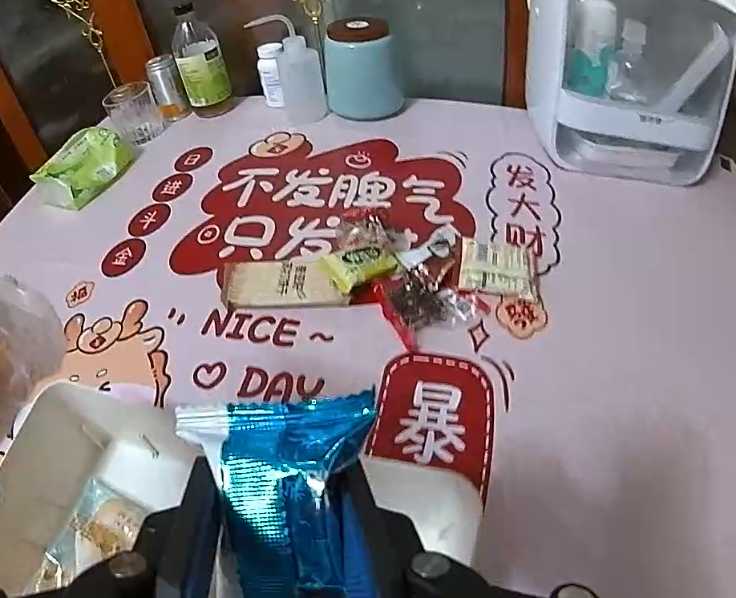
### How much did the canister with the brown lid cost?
The photo can't tell us what the canister cost.

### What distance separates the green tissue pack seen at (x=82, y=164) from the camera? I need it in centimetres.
About 61cm.

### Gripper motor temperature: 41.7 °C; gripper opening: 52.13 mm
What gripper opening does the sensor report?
The sensor reports a gripper opening of 52.13 mm.

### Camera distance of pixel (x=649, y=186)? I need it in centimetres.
About 57cm.

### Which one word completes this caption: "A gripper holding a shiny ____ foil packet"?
Blue

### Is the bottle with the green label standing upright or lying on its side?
The bottle is standing upright.

